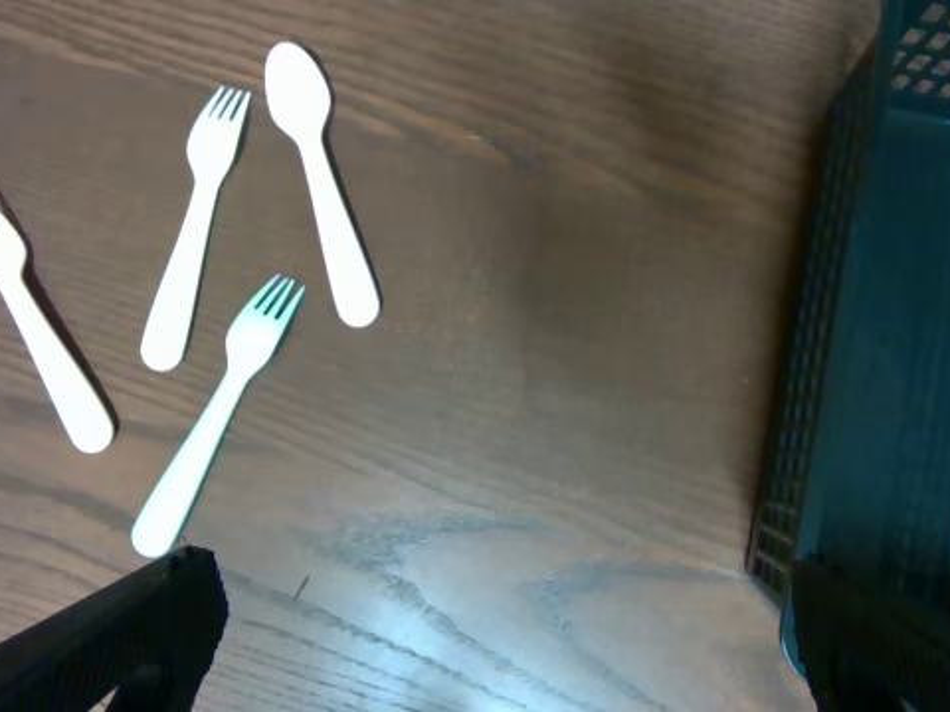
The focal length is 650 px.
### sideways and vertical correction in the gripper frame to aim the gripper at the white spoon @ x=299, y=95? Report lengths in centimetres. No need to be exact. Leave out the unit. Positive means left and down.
[11, -5]

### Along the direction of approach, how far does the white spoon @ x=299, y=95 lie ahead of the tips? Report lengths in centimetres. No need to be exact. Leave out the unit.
31

